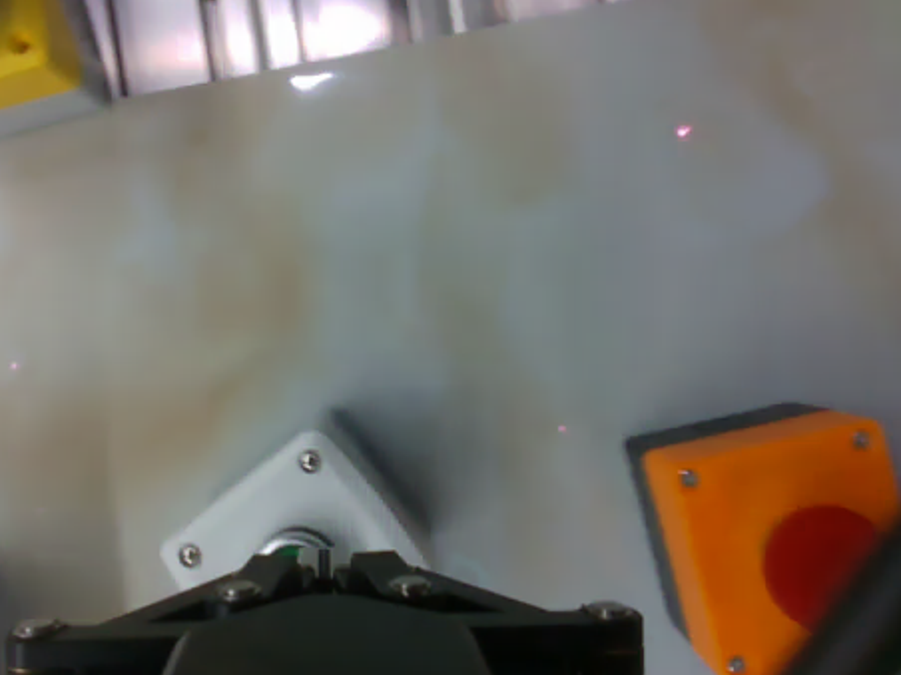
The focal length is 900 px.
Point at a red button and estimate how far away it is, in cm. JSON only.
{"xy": [820, 544], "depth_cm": 28.0}
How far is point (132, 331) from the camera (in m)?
0.380
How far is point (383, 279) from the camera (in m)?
0.373
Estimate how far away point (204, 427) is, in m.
0.377
